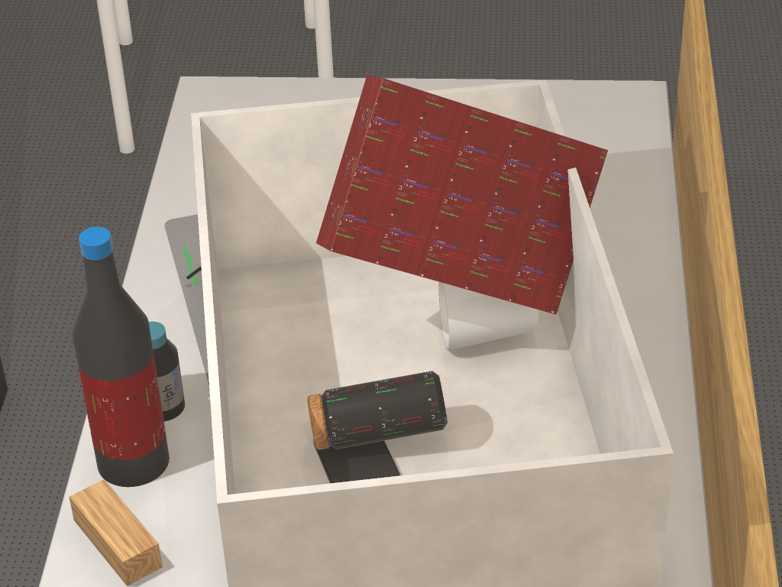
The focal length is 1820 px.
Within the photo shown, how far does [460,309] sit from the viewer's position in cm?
198.0

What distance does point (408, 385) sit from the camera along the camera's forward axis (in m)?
1.88

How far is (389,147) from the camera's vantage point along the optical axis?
6.086ft

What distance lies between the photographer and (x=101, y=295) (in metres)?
1.75

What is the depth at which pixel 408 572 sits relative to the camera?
1651mm

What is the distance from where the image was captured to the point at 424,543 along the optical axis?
162.9 centimetres

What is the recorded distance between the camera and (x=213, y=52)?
3.66 m

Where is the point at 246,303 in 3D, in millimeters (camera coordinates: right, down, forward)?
(-167, 12, 2106)

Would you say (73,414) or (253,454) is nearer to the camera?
(253,454)

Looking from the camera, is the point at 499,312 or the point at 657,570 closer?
the point at 657,570

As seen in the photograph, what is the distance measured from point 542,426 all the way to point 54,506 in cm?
103.2

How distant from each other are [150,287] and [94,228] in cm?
40.7

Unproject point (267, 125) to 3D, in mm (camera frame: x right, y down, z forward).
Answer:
(-138, -187, 2035)

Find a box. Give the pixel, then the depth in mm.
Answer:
(457,195), 1887 mm

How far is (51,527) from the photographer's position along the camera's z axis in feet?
8.78

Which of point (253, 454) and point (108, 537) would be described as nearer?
point (108, 537)

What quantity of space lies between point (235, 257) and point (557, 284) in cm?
41.8

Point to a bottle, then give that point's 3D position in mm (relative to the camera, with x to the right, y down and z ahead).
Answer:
[117, 372], at (-268, 78, 1790)

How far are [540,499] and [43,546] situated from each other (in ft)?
4.03
